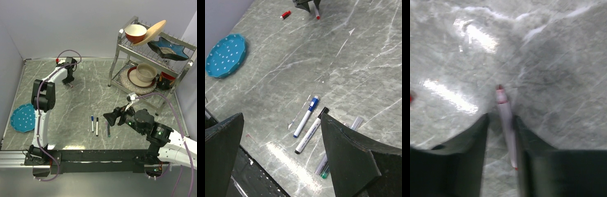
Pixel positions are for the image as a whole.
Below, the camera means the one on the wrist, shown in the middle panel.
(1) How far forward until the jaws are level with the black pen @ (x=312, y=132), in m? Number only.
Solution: 0.090
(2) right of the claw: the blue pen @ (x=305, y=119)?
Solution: yes
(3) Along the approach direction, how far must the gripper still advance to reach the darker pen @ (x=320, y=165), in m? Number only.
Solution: 0.021
